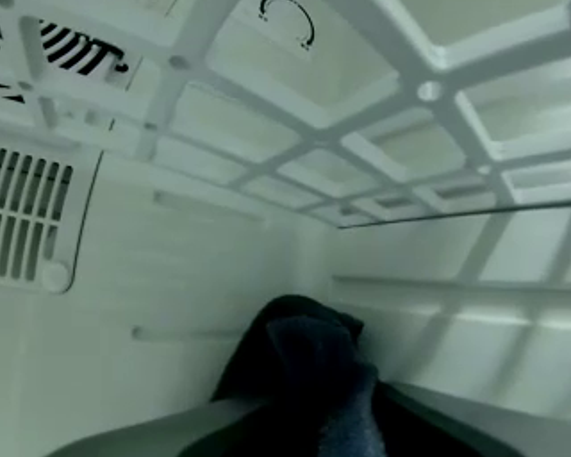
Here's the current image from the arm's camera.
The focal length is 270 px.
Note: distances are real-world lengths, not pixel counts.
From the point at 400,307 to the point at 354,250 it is 3.9 cm.
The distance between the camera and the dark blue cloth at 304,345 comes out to 9.5 cm.
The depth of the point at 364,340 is 12.0 cm.
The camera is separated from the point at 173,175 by 12.3 cm.
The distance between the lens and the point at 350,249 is 13.6 cm.
